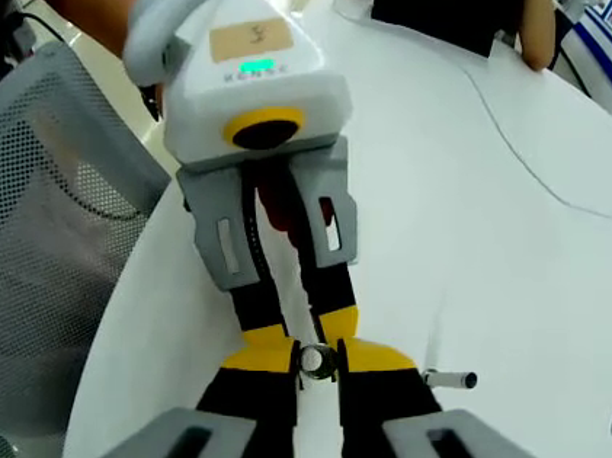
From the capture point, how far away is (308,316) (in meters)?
0.22

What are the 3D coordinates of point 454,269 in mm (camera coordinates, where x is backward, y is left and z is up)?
(-247, -130, -39)

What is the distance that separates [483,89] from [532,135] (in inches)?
4.05

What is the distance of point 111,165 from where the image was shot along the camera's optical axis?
0.690 feet

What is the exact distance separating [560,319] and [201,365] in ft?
1.12

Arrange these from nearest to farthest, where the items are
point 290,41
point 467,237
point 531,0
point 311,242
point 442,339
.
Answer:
point 290,41 → point 311,242 → point 442,339 → point 467,237 → point 531,0

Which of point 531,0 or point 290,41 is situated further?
point 531,0

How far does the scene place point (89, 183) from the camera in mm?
225

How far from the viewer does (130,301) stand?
8.28 inches

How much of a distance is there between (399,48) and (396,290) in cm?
34.9

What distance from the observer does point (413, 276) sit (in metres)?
0.24

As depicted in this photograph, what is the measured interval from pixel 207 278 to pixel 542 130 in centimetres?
49.2

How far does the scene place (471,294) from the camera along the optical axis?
0.24m

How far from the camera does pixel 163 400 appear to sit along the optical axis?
183 mm

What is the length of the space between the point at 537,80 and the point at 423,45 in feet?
0.87

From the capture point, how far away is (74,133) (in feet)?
0.58

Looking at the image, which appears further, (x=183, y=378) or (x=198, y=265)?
(x=198, y=265)

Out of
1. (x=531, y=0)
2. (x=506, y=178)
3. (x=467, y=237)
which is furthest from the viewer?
(x=531, y=0)

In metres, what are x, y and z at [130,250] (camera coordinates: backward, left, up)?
(-0.291, 0.188, -0.028)

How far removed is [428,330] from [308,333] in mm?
95

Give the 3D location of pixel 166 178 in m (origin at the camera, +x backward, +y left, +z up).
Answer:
(-0.260, 0.129, 0.044)

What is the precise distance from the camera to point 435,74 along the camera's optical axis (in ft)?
1.19

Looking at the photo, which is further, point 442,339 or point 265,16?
point 442,339
